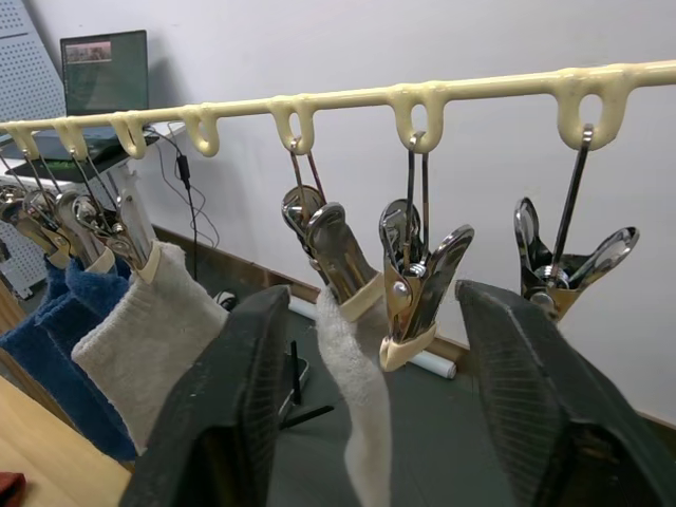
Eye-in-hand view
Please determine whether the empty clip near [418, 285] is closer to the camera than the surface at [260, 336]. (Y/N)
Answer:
N
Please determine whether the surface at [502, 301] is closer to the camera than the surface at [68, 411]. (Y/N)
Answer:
Y
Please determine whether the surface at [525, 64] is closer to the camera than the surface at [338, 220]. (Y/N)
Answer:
N
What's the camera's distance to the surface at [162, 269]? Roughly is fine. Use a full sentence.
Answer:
The picture puts the surface at [162, 269] at a depth of 198 millimetres.
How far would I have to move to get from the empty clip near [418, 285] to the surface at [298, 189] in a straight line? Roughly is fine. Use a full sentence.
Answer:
The distance separating the empty clip near [418, 285] and the surface at [298, 189] is roughly 85 millimetres.
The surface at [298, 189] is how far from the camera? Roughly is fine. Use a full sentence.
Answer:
From the look of it, the surface at [298, 189] is 217 millimetres from the camera.
